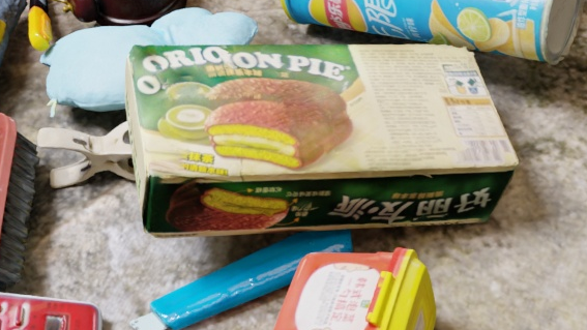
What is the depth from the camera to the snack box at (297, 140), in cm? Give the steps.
Edges: (128, 137), (508, 135)
Real size across the line of sight ≈ 24.8 cm
Apparent size = sqrt((508 - 128)^2 + (137 - 135)^2) = 380 px
Focal length ≈ 950 px
Distance = focal length * real size / apparent size = 950 * 24.8 / 380 = 62.0 cm
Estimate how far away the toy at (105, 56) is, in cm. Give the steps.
Edges: (45, 80), (254, 36)
Real size across the line of sight ≈ 16.2 cm
Apparent size = sqrt((254 - 45)^2 + (80 - 36)^2) = 214 px
Distance = focal length * real size / apparent size = 950 * 16.2 / 214 = 71.9 cm
